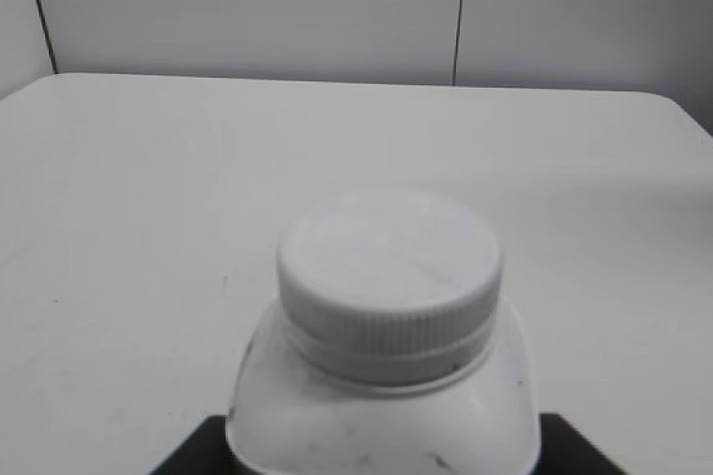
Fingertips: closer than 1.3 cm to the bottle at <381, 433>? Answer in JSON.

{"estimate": false}

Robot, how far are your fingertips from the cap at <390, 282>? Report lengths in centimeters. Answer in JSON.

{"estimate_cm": 4.2}

